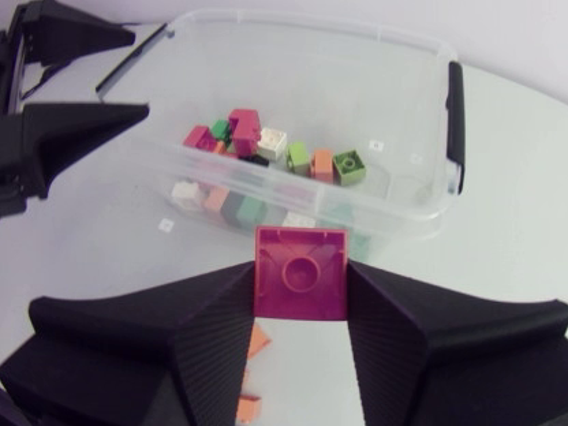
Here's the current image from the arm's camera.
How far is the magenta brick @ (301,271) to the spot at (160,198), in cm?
32.5 cm

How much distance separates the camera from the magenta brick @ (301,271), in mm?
98 mm

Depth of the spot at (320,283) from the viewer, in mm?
97 mm

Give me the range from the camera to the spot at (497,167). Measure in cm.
34.7 cm

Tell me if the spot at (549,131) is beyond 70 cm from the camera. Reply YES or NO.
NO

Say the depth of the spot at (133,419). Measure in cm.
3.1 cm

